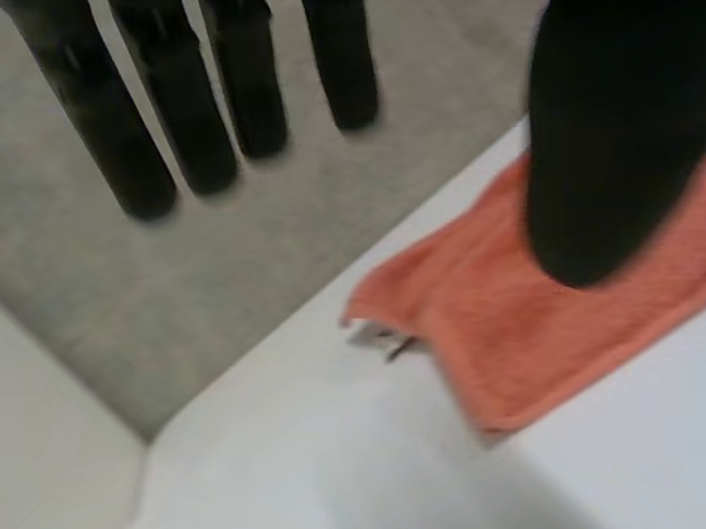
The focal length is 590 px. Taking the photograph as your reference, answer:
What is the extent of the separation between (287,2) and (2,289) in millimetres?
428

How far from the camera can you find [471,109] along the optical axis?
0.684 metres

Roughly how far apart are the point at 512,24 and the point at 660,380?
527 millimetres

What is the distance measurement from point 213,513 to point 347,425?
12.1 centimetres

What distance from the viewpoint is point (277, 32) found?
61.5 centimetres

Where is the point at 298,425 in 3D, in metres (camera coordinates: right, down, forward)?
(-0.042, 0.122, 0.446)

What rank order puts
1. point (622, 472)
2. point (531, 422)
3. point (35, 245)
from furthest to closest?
point (35, 245)
point (531, 422)
point (622, 472)

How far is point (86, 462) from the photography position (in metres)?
0.524

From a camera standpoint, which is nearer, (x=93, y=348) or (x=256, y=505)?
(x=256, y=505)

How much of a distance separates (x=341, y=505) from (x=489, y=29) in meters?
0.551

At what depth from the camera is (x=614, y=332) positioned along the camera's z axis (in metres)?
0.304

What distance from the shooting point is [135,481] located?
570 mm

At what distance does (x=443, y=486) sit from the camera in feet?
0.974

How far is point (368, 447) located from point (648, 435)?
0.550 ft

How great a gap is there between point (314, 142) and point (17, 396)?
1.269 ft

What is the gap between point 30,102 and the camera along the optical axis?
1.872 ft

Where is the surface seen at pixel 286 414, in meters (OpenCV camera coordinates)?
(-0.054, 0.121, 0.472)

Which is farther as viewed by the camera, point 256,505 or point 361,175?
point 361,175

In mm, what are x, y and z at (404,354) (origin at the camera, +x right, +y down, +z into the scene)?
(37, 65, 427)

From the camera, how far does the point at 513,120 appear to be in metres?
0.699

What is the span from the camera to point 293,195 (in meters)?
0.654

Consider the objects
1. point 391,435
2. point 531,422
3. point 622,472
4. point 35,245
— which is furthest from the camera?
point 35,245

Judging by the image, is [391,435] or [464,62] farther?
[464,62]
